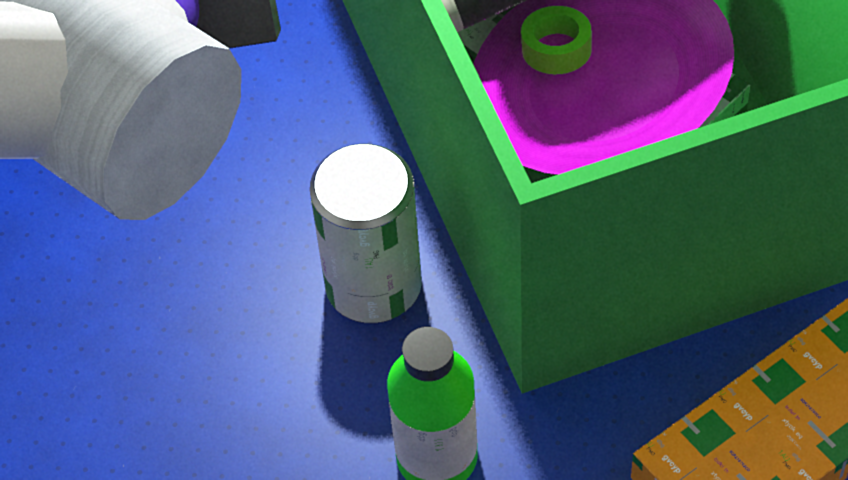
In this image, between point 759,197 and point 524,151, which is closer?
point 759,197

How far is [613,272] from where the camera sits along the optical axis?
1.26m

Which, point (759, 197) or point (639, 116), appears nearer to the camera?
point (759, 197)

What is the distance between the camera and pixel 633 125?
1390 millimetres

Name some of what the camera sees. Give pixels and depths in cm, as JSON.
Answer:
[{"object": "can", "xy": [367, 232], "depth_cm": 128.6}]

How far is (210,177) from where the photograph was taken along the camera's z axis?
1454 mm

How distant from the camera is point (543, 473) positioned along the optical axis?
1315 millimetres

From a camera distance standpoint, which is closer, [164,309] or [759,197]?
[759,197]

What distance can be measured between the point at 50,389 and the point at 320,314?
186mm

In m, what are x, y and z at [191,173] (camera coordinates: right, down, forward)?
(-0.103, -0.029, 0.911)

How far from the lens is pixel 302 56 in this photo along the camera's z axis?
4.956ft

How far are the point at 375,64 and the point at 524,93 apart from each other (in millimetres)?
122

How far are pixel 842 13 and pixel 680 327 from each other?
0.23m

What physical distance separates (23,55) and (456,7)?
584mm

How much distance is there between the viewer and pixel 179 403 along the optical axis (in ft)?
4.45

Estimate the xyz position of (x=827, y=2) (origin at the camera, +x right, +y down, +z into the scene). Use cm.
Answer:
(25.5, -15.0, 129.8)

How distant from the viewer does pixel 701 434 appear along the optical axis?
128.6 cm

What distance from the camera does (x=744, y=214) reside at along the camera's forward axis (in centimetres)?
126.4
